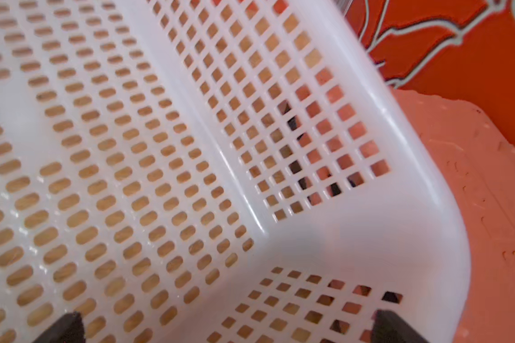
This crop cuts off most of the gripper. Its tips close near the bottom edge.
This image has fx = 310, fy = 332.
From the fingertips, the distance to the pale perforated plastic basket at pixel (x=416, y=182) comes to 4.3 inches.
